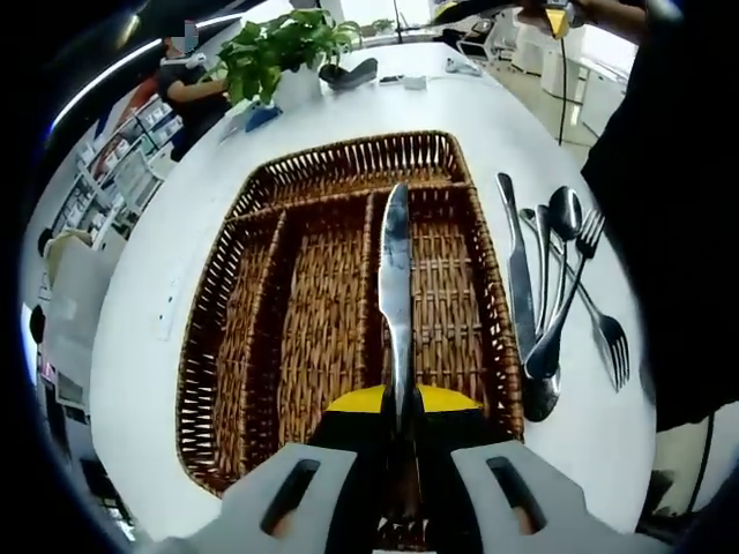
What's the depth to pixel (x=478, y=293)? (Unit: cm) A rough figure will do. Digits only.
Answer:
18
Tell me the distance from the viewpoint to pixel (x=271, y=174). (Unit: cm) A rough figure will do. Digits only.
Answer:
27
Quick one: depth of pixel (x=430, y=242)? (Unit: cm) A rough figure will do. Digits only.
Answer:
21
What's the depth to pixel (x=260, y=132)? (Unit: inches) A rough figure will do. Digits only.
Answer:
18
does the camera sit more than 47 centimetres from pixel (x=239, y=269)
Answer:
No.
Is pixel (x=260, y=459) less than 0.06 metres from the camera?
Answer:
No.
